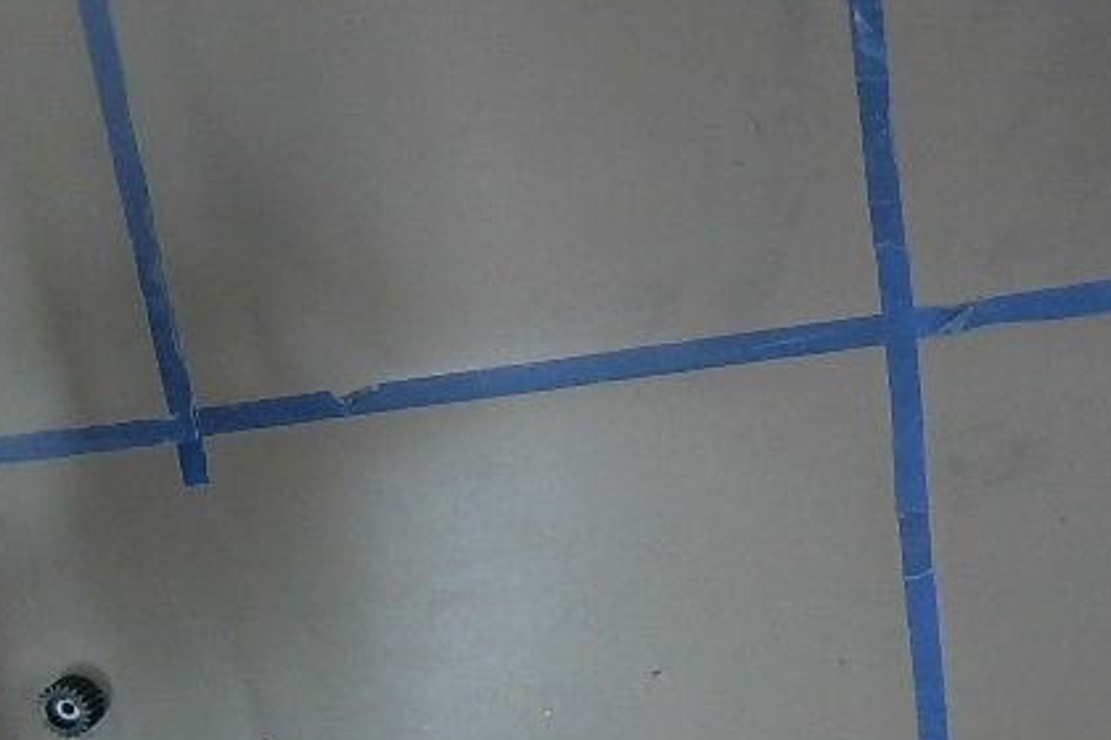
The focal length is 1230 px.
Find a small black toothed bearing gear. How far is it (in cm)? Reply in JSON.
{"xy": [72, 704], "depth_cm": 45.5}
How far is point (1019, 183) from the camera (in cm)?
38.5
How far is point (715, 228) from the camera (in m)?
0.40
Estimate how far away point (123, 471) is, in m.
0.44
